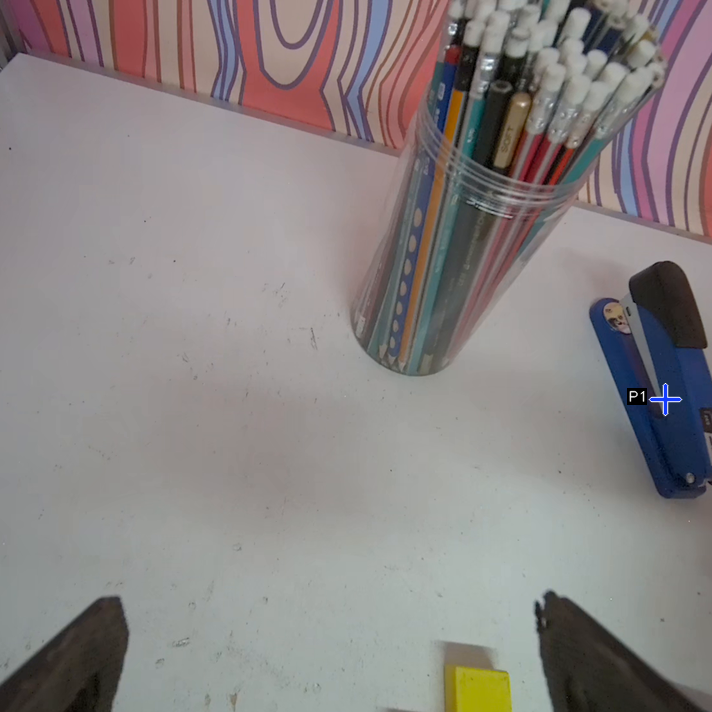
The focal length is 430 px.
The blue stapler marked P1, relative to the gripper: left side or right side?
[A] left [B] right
B
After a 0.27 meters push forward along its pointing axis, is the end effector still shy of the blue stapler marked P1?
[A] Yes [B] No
B
